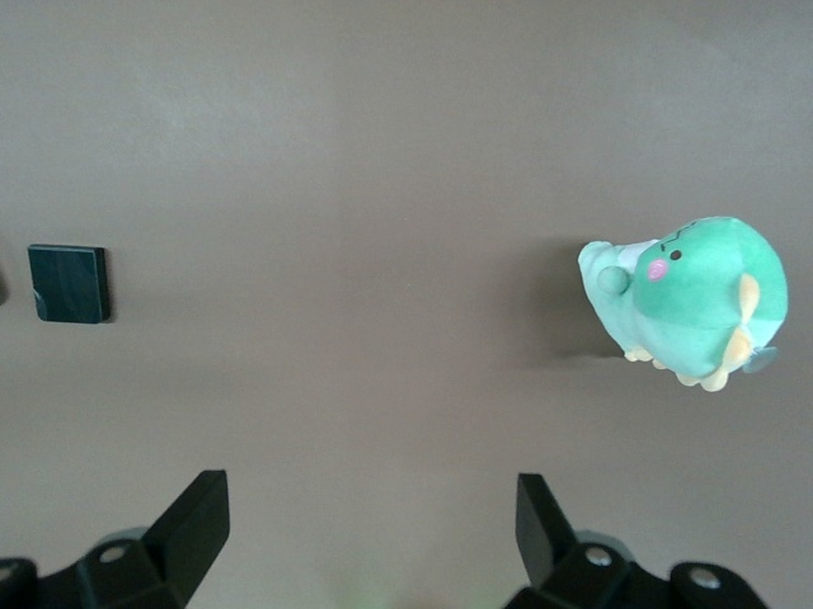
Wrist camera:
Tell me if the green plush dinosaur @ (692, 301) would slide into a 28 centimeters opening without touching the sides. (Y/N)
Y
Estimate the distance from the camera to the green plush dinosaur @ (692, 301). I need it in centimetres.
35.6 centimeters
